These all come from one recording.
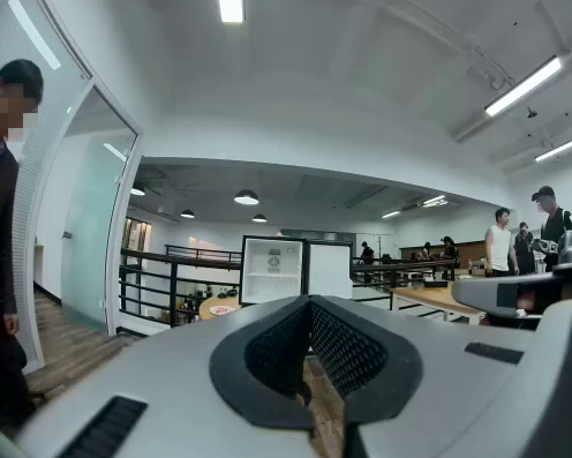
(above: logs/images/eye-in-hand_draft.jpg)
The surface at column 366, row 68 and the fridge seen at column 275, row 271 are 2.9 meters apart.
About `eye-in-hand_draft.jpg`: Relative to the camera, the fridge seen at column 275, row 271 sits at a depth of 1.3 meters.
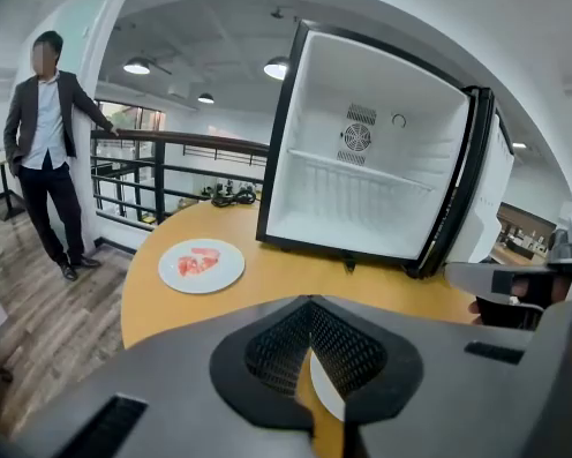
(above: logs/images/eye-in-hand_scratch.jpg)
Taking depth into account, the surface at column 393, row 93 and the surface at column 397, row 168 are 0.2 meters apart.
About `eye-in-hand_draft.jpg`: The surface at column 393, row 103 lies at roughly 2.2 meters from the camera.
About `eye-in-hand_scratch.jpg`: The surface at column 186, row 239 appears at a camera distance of 0.4 meters.
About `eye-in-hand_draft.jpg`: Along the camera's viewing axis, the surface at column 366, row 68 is 1.7 meters out.
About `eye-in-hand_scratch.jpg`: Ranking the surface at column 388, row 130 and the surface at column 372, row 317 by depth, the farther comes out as the surface at column 388, row 130.
